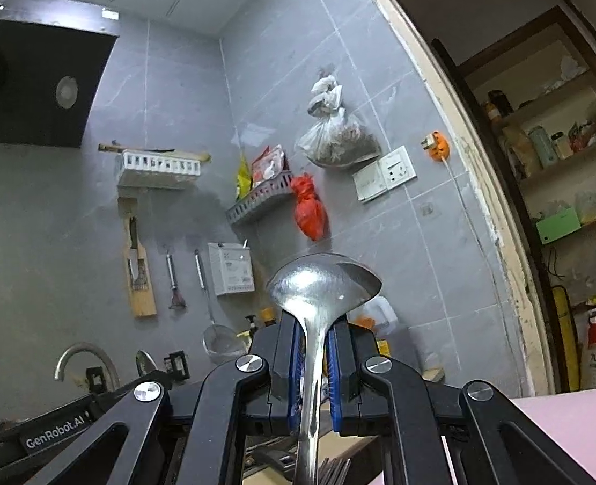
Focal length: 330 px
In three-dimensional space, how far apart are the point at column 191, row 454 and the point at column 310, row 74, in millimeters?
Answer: ~1085 millimeters
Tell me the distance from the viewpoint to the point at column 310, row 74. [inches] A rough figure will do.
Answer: ~38 inches
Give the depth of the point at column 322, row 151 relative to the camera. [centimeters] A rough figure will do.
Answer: ~83 centimeters
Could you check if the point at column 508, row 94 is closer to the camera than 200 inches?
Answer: yes
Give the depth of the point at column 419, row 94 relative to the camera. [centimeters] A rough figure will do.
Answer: ~72 centimeters
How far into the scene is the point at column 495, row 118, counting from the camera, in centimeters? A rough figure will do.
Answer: ~160 centimeters
